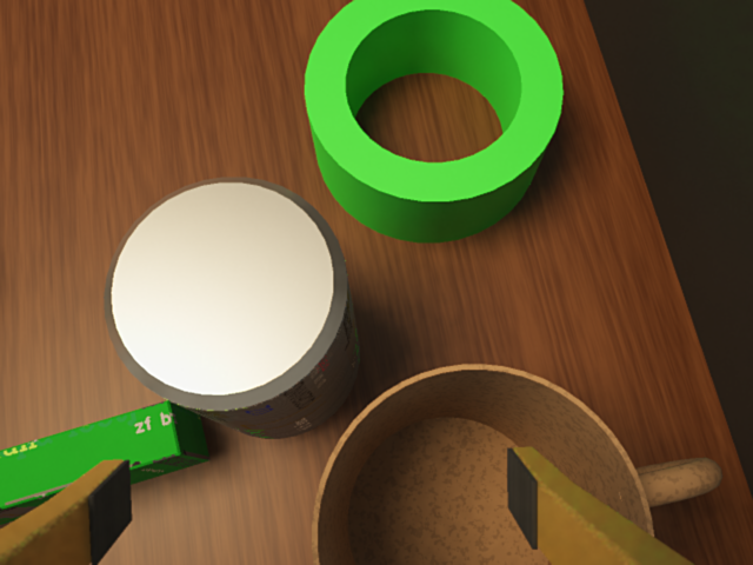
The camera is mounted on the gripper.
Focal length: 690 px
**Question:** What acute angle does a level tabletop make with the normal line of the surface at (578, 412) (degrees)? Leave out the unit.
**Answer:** 3

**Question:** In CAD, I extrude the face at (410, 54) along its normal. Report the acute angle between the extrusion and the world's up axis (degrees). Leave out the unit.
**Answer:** 90

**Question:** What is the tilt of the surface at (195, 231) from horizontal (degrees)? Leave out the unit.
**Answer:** 0

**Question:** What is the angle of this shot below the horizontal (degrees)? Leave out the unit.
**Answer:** 73

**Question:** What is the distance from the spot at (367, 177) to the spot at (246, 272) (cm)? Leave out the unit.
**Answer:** 9.4

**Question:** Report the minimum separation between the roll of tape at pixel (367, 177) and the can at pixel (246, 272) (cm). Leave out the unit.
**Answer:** 3.7

